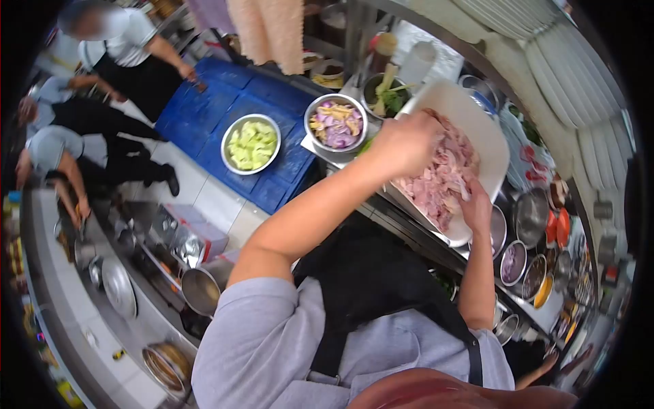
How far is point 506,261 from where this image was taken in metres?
0.549

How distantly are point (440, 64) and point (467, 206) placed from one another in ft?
1.999

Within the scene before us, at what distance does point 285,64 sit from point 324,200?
0.521 metres

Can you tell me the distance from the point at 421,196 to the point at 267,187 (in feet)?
2.152

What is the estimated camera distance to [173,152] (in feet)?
5.417

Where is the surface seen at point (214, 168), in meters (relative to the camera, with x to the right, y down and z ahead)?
(-0.567, -0.201, 0.985)

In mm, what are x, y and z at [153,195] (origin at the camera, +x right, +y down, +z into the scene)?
(-1715, -113, 1599)

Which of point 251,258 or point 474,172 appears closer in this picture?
point 251,258

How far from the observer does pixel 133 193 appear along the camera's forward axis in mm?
1601

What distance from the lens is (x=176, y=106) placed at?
979mm

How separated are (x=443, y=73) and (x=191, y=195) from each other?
1.984 m

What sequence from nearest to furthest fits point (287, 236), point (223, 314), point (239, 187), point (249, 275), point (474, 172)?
1. point (223, 314)
2. point (249, 275)
3. point (287, 236)
4. point (474, 172)
5. point (239, 187)

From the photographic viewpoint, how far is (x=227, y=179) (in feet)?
3.182

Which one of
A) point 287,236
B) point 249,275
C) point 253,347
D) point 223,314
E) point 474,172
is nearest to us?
point 253,347

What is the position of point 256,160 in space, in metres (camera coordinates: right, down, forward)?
(-0.285, -0.204, 0.862)

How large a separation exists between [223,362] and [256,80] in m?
1.200

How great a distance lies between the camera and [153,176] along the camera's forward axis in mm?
1605

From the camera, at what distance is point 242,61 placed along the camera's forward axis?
3.166 ft

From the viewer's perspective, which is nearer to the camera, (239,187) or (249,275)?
(249,275)

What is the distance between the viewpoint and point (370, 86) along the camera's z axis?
1.850 feet

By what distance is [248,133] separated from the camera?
0.866 metres

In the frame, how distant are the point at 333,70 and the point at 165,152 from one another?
1809 millimetres
